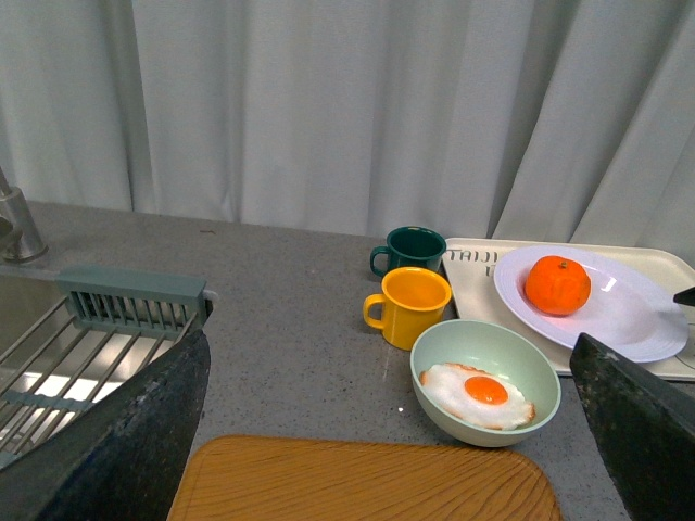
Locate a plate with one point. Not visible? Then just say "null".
(624, 315)
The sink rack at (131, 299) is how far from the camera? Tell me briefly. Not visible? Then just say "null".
Roughly 57.0 centimeters.
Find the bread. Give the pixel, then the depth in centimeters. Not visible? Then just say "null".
null
